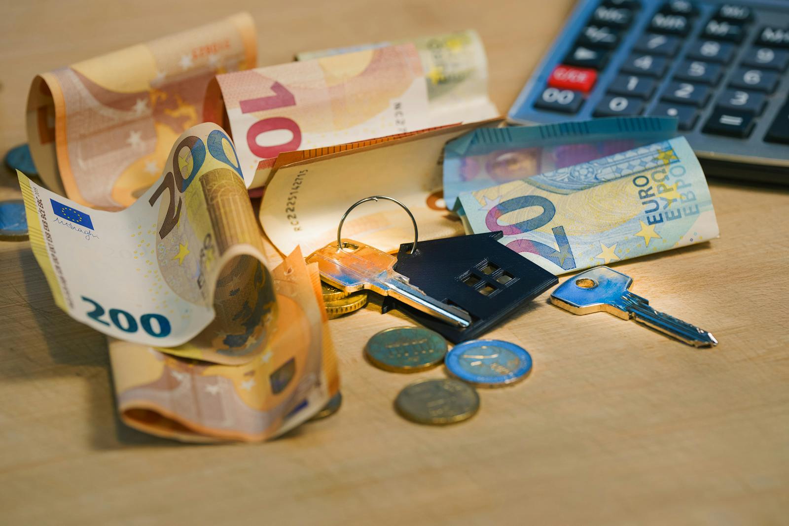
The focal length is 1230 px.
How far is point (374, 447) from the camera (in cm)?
32.8
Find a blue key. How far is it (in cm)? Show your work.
Position in the image: (622, 304)
Edges: (565, 282), (716, 340)
Size in pixels = sqrt((716 - 565)^2 + (340 - 282)^2) = 162 px
Real size ≈ 5.0 cm
Depth = focal length * real size / size in pixels = 1230 * 5.0 / 162 = 38.0 cm
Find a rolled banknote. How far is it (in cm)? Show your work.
Position in the image: (599, 208)
Edges: (467, 227), (708, 194)
Size in pixels = sqrt((708 - 467)^2 + (227 - 194)^2) = 243 px
Real size ≈ 8.2 cm
Depth = focal length * real size / size in pixels = 1230 * 8.2 / 243 = 41.5 cm
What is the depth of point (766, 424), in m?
0.33
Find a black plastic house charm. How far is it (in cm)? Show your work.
Position in the image: (469, 281)
Edges: (395, 269), (556, 282)
Size in pixels = sqrt((556 - 395)^2 + (282 - 269)^2) = 162 px
Real size ≈ 5.1 cm
Depth = focal length * real size / size in pixels = 1230 * 5.1 / 162 = 38.7 cm
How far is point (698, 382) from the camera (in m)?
0.35
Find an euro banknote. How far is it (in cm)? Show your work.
Position in the image: (165, 258)
Edges: (30, 229), (271, 281)
Size in pixels = sqrt((271 - 30)^2 + (281 - 229)^2) = 247 px
Real size ≈ 7.5 cm
Depth = focal length * real size / size in pixels = 1230 * 7.5 / 247 = 37.3 cm
